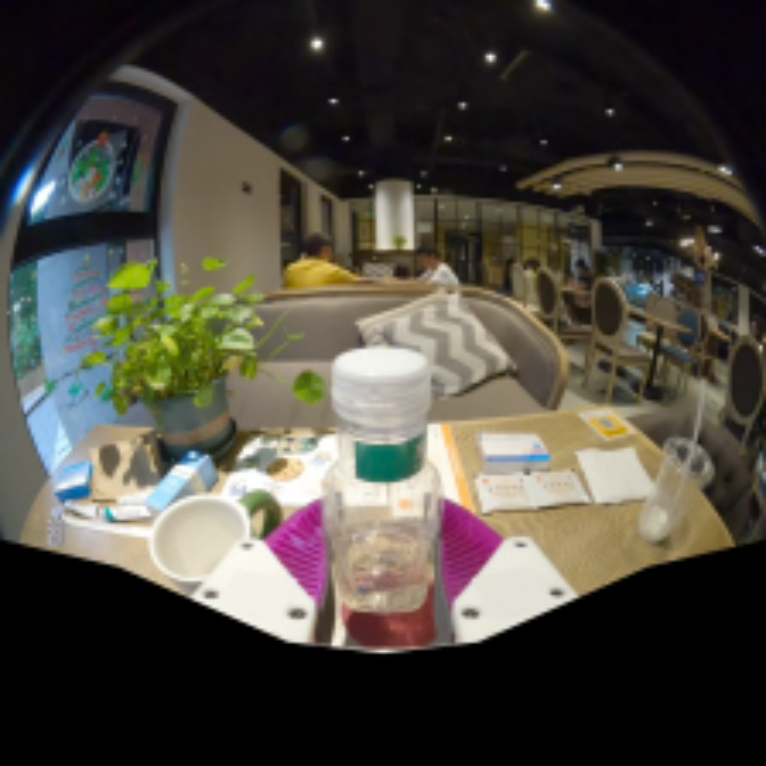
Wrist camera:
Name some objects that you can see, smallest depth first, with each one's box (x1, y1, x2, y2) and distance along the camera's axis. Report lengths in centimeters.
1. white cup: [150, 496, 250, 592]; 18.2 cm
2. green tape roll: [239, 489, 284, 540]; 21.8 cm
3. potted green plant: [79, 260, 325, 458]; 28.9 cm
4. blue and white box: [147, 451, 219, 513]; 29.9 cm
5. white napkin: [578, 448, 653, 503]; 30.5 cm
6. blue and white box: [479, 434, 551, 475]; 35.6 cm
7. yellow card: [581, 410, 633, 441]; 44.1 cm
8. chevron pillow: [380, 294, 516, 397]; 108.1 cm
9. gray sofa: [229, 284, 568, 427]; 132.1 cm
10. wooden chair: [581, 277, 650, 404]; 172.1 cm
11. wooden chair: [537, 267, 592, 342]; 242.3 cm
12. wooden chair: [510, 263, 530, 308]; 338.2 cm

